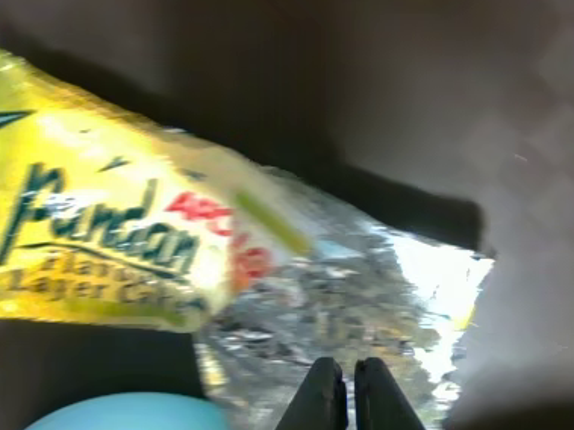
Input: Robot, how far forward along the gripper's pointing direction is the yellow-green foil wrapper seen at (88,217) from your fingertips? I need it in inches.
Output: 0.8
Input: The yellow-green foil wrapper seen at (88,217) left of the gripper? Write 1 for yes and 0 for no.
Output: 1
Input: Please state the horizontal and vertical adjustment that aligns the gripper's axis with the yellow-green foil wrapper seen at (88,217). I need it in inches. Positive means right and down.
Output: -2.1, -1.0
